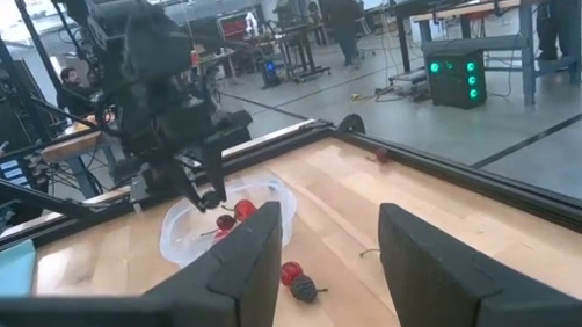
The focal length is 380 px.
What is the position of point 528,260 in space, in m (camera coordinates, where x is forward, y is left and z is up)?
(0.335, -0.216, -0.088)

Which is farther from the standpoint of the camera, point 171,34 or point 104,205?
point 104,205

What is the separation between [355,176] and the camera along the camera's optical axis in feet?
1.96

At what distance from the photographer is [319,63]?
190.15 inches

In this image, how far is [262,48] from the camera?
475.8 cm

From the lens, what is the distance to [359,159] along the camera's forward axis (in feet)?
2.15

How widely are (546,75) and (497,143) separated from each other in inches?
60.24

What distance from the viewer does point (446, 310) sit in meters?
0.07

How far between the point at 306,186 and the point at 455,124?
2.66m

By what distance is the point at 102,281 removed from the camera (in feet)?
1.64

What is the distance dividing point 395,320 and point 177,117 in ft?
0.98

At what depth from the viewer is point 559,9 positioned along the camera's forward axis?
9.786 ft

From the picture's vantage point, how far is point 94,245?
23.94 inches

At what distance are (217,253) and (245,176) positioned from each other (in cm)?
64.8

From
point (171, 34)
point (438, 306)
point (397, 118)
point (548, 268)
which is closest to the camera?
point (438, 306)

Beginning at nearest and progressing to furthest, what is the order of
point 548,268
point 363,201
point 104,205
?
1. point 548,268
2. point 363,201
3. point 104,205

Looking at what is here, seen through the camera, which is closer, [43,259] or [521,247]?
[521,247]

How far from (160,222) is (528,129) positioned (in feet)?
8.63

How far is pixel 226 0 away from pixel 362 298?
483.6 cm

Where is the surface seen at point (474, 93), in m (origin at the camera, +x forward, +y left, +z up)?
(3.098, -1.543, 0.589)

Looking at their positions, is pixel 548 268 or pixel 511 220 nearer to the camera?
pixel 548 268

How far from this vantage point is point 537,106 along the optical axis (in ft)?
9.27

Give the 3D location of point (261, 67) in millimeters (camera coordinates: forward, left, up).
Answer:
(4855, 381, 1239)
